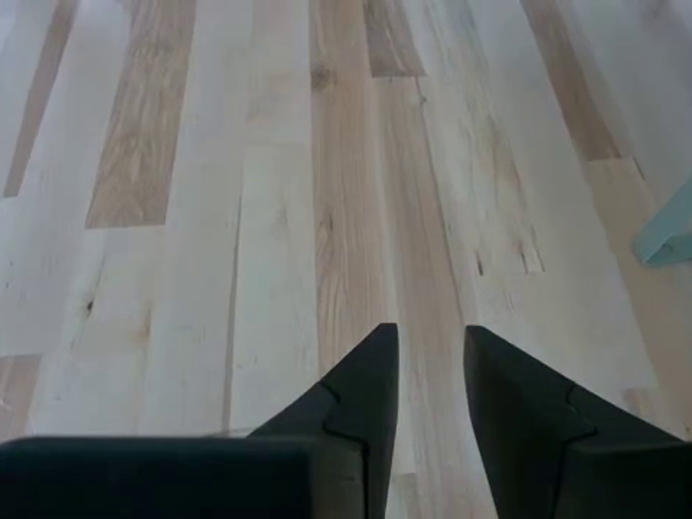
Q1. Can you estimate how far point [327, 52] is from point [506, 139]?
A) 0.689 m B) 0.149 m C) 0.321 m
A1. B

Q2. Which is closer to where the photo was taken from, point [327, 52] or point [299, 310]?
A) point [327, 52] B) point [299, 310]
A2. B

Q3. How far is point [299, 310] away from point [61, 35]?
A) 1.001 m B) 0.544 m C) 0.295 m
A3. C

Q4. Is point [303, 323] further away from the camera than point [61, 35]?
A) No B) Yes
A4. A

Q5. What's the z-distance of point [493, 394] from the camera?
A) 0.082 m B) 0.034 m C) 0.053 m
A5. A

